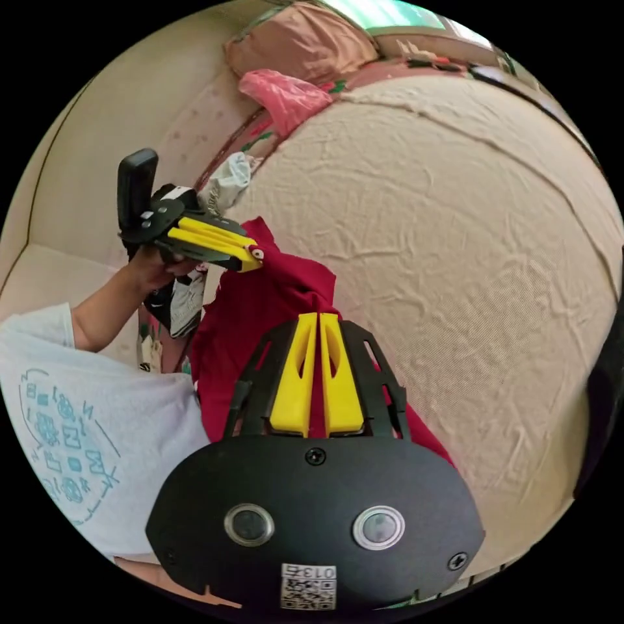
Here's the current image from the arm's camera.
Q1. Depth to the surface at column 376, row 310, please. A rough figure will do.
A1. 7 in

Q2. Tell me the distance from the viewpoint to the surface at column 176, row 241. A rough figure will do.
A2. 5 in

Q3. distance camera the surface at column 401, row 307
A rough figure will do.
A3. 7 in

